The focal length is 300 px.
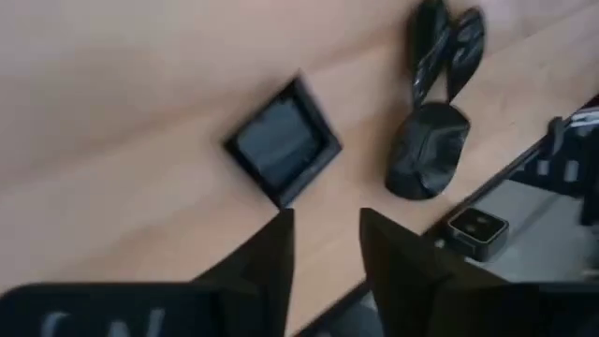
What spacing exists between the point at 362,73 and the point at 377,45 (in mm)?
24

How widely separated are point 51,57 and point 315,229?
18.7cm

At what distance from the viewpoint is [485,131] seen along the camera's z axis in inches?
13.15

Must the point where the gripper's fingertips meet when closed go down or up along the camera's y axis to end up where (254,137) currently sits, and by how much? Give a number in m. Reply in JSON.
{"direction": "up", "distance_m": 0.039}

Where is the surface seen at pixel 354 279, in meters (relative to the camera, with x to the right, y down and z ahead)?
(0.049, 0.100, 0.280)

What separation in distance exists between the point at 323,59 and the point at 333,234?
136 millimetres

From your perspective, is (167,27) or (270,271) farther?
(167,27)

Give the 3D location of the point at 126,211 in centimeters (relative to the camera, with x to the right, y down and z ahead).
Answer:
(-9.4, 2.1, 16.2)

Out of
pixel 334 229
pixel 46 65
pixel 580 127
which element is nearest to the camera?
pixel 46 65

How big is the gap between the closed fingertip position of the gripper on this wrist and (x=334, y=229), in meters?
0.14

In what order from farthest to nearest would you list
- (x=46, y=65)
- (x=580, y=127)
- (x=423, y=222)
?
(x=580, y=127) > (x=423, y=222) > (x=46, y=65)

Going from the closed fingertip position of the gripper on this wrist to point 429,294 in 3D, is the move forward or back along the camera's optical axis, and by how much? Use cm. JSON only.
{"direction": "back", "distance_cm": 5.1}

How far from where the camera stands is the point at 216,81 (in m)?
0.17

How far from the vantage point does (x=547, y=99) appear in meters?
0.40

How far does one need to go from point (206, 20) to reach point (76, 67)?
0.214ft

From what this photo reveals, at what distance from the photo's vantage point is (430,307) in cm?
5.9

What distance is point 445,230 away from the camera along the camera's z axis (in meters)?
0.32

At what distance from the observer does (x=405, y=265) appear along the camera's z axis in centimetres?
6.8

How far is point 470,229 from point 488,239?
18mm

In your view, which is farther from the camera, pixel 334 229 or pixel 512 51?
pixel 512 51

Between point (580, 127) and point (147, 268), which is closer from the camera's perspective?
point (147, 268)

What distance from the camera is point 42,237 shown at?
0.14 meters

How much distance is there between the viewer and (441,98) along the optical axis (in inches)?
10.35

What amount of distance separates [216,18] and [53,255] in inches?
5.77

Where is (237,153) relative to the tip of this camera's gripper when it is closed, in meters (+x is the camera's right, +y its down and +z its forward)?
(-0.048, -0.029, 0.068)

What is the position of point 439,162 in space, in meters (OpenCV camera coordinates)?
(0.118, -0.008, 0.258)

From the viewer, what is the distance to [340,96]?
0.712ft
